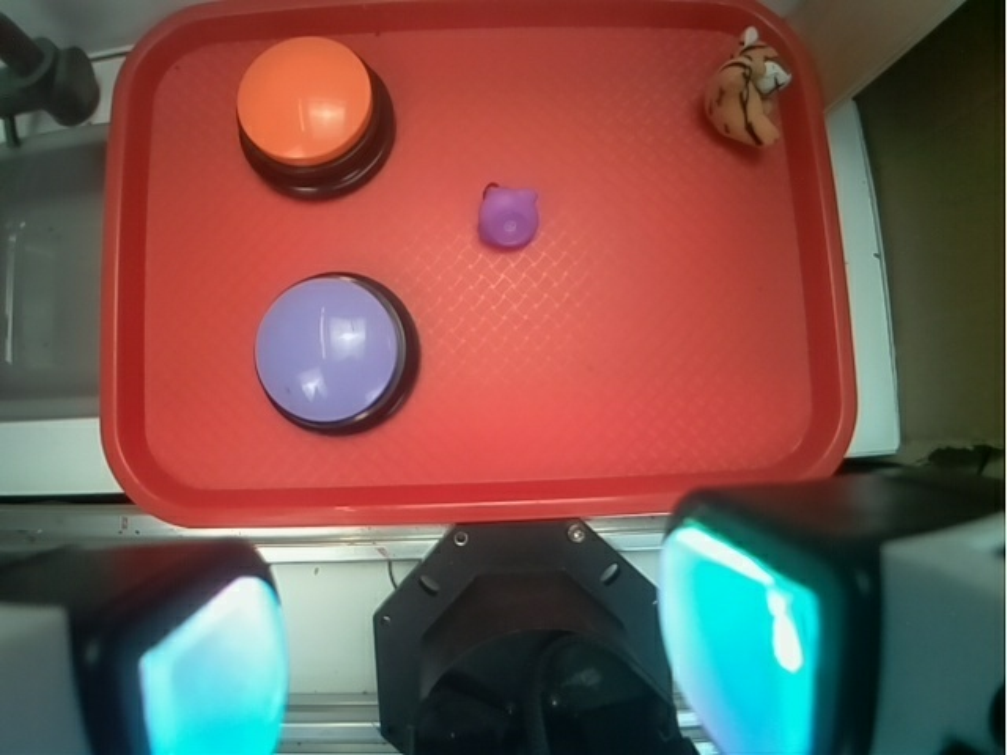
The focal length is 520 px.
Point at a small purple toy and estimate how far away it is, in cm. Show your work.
Pixel: (509, 216)
Edges: (509, 187), (509, 249)
Size in pixels = 249 - 187 = 62 px
True size ≈ 3.1 cm
Depth = focal length × true size / size in pixels = 520 × 3.1 / 62 = 26.0 cm
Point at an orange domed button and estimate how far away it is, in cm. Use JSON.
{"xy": [306, 101], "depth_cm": 25.6}
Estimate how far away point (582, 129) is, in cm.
29.4
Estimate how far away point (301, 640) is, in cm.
27.8
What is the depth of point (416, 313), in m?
0.28
